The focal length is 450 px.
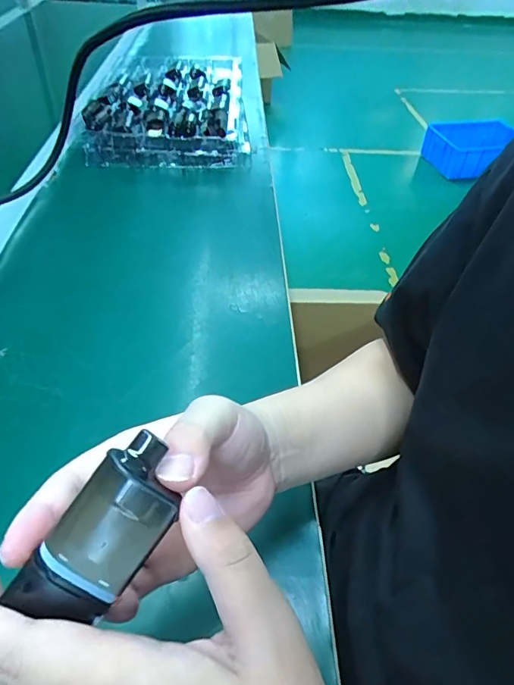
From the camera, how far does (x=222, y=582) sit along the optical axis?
168 millimetres

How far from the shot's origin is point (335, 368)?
40.3cm

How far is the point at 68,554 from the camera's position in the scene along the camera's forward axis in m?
0.171

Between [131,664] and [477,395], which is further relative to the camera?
[477,395]

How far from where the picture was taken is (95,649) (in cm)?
15.6

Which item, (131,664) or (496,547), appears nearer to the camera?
(131,664)

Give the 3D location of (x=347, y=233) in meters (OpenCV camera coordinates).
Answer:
(0.403, -0.484, 2.018)

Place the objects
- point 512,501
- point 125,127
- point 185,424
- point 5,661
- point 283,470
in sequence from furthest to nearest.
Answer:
point 125,127, point 283,470, point 512,501, point 185,424, point 5,661

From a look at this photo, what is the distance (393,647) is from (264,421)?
160 millimetres

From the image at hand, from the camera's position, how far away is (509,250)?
0.800ft

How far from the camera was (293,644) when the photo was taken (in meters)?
0.165

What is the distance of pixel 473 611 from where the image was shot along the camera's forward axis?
9.78 inches

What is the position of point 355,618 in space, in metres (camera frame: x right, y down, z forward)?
(0.070, 0.197, 0.323)

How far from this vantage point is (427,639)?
0.266 meters

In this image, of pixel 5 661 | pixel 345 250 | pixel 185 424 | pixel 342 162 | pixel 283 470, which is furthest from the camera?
pixel 342 162

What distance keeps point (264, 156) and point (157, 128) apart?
0.220 metres

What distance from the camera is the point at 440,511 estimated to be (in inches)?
11.31

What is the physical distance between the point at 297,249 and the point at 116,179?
1128 millimetres

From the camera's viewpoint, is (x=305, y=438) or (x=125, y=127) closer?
(x=305, y=438)

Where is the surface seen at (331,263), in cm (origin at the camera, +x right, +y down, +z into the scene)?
(30.1, -32.0, 183.0)

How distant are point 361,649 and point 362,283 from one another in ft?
5.268

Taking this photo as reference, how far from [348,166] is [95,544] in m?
2.544

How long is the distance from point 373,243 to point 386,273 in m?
0.202
